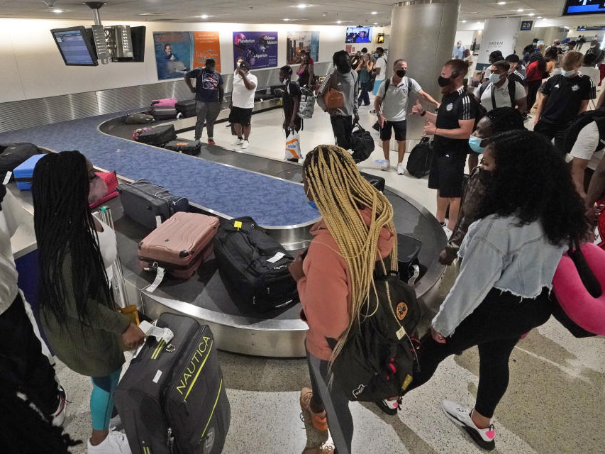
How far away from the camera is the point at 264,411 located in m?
2.40

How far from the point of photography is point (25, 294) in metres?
2.48

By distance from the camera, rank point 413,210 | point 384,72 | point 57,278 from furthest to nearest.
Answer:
point 384,72 > point 413,210 > point 57,278

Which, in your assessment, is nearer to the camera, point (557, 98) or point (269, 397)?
point (269, 397)

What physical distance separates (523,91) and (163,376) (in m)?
5.76

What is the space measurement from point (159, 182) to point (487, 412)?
15.2 feet

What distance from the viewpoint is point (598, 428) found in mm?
2246

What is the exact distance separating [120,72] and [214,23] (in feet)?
13.3

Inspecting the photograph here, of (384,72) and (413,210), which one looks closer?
(413,210)

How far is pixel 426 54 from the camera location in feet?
23.0

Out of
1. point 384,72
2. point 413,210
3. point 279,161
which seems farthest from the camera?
point 384,72

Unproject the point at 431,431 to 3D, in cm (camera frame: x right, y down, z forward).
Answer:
(77, 123, 226)

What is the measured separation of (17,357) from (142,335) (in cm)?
51

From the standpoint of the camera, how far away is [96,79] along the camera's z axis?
10591 millimetres

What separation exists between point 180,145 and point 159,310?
16.0 feet

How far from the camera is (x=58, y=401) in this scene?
1.70 meters

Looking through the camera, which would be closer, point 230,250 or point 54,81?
point 230,250

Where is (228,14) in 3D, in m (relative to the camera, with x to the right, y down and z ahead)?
(-1.96, -5.60, 9.92)

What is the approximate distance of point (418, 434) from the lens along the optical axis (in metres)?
2.24

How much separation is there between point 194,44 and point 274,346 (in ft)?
42.4

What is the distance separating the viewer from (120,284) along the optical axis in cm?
302

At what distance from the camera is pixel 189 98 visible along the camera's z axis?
1335 cm

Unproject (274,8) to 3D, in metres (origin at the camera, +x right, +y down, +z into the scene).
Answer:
(-0.63, -4.98, 8.57)
